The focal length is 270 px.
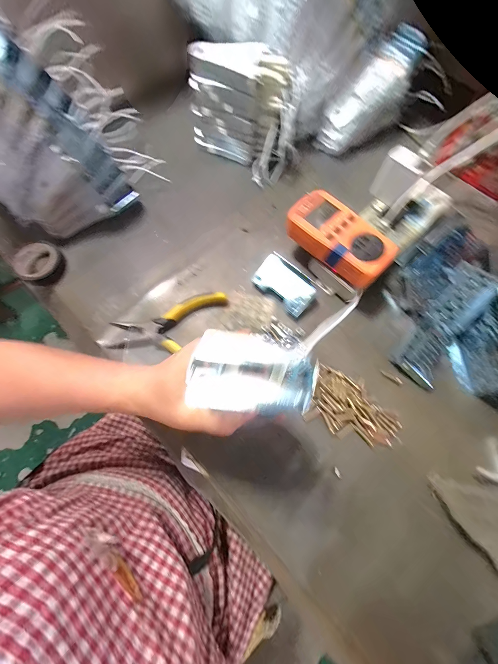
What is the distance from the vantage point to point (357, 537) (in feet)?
0.892

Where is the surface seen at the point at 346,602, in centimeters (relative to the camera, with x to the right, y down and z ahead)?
(9.4, 26.3, 25.8)

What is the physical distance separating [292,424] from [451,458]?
17.8cm

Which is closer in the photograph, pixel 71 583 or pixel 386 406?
pixel 71 583

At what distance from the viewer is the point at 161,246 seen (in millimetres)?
382

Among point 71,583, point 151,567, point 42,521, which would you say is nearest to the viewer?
point 71,583

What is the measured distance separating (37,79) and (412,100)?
0.550 meters

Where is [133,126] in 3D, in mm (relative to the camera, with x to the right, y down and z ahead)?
(-184, -327, 422)

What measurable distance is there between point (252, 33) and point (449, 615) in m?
0.700

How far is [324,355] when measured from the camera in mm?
334

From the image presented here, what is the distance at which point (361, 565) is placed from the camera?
267 mm

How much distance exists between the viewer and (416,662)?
0.803ft

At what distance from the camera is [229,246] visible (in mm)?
387

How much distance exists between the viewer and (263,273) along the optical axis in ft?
1.183

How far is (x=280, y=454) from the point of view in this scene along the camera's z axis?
29.6 centimetres

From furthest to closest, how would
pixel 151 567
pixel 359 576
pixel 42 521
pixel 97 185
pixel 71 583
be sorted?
pixel 97 185 > pixel 359 576 > pixel 151 567 > pixel 42 521 > pixel 71 583

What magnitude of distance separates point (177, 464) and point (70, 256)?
0.336m

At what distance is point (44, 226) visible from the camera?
0.362 m

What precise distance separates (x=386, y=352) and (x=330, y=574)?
244mm

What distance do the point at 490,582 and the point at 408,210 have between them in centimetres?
42.5

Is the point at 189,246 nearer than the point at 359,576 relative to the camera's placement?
No

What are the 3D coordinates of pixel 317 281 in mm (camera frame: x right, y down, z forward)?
(92, -68, 359)
